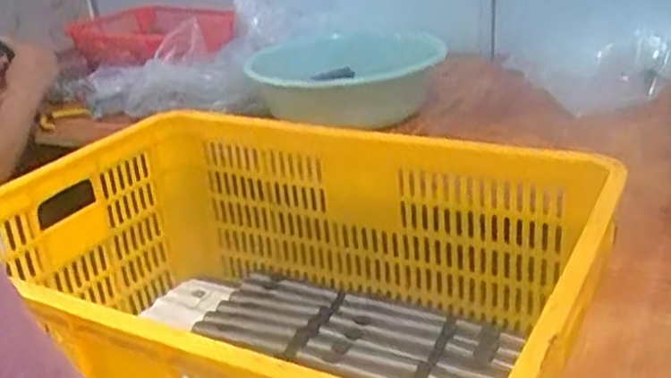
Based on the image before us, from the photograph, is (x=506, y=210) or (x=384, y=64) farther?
(x=384, y=64)

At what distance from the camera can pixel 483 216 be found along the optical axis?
78.7 cm

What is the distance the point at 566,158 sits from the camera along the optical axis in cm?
70.6

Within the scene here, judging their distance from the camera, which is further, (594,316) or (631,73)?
(631,73)

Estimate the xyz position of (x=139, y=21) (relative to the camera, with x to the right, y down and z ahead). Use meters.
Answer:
(-0.433, -0.368, 1.579)

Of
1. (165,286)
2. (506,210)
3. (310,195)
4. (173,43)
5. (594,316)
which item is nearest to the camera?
(594,316)

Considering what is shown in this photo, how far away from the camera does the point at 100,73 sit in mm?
1201

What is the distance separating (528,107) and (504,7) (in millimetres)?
279

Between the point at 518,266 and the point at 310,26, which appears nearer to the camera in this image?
the point at 518,266

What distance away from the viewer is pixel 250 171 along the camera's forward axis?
935mm

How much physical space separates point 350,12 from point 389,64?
252mm

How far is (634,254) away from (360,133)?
314 mm

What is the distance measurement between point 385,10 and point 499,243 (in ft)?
1.794

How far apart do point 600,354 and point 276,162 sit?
0.478 meters

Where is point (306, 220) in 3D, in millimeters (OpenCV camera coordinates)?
(-38, 41, 926)

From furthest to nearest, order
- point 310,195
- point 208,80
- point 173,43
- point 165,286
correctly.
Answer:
point 173,43
point 208,80
point 165,286
point 310,195

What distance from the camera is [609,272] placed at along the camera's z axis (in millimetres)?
616

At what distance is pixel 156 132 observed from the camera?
0.966 metres

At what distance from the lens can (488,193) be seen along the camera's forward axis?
76.4 centimetres

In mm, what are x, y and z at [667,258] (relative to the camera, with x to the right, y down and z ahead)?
(296, 62, 639)

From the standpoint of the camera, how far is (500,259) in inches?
31.91

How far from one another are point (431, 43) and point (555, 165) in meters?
0.403

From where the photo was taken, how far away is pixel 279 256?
97.9 centimetres
